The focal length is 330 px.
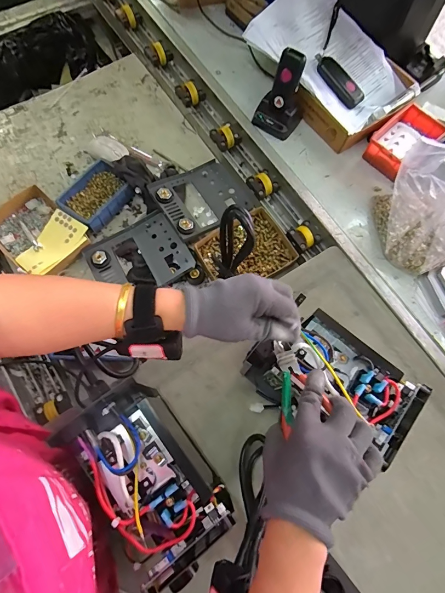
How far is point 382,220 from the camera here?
61.0 cm

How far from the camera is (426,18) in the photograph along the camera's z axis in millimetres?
696

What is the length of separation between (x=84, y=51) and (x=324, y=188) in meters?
0.735

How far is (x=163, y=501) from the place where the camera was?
1.169ft

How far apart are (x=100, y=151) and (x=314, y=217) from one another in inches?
18.99

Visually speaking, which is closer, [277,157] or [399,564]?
[399,564]

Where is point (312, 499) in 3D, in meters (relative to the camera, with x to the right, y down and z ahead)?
(0.076, 0.172, 0.276)

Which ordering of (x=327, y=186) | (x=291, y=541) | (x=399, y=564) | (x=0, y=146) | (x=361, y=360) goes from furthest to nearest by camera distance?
1. (x=0, y=146)
2. (x=327, y=186)
3. (x=399, y=564)
4. (x=361, y=360)
5. (x=291, y=541)

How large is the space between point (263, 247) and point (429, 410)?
0.406 metres

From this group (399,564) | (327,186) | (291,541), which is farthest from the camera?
(327,186)

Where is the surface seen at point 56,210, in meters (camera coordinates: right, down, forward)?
(-0.333, -0.173, 0.653)

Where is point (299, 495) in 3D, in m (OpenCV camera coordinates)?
(0.066, 0.171, 0.281)

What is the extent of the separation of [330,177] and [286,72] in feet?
0.680

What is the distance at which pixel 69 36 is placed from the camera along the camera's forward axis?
832 millimetres

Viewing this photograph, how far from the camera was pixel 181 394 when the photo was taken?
1.746 ft

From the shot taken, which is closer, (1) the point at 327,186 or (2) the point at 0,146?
(1) the point at 327,186

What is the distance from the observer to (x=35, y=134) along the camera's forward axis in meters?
0.752

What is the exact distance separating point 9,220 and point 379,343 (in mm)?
754

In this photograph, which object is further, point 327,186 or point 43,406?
point 327,186

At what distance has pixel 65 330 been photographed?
11.92 inches

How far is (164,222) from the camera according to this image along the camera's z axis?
67.6 centimetres

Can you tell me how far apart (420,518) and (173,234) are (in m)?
0.632

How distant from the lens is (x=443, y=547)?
47.6cm
